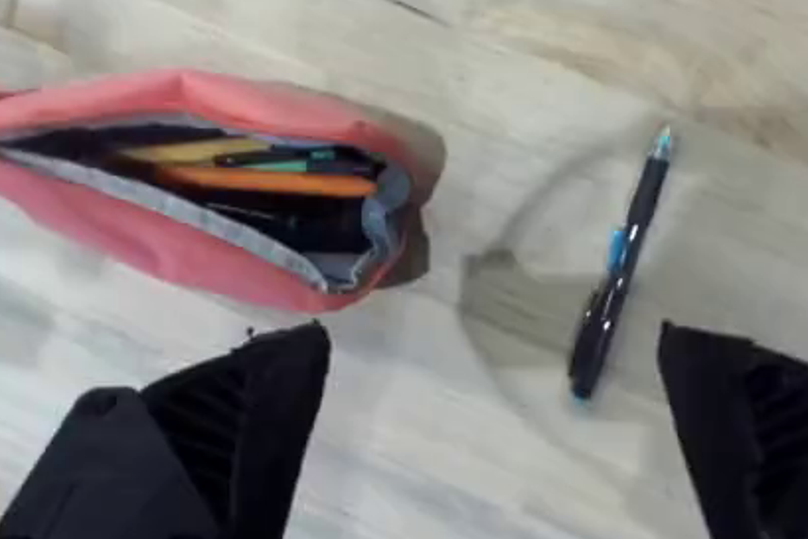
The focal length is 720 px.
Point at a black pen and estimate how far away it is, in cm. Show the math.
Position in the image: (617, 271)
Edge pixels: (574, 396), (662, 129)
Apparent size = √((662 - 574)² + (396 - 129)²) = 281 px
True size ≈ 14.1 cm
Depth = focal length · true size / apparent size = 720 · 14.1 / 281 = 36.1 cm
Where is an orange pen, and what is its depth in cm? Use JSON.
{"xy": [253, 180], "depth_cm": 34.3}
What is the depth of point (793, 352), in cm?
36.0
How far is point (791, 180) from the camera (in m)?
0.346
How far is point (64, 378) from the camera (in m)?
0.433
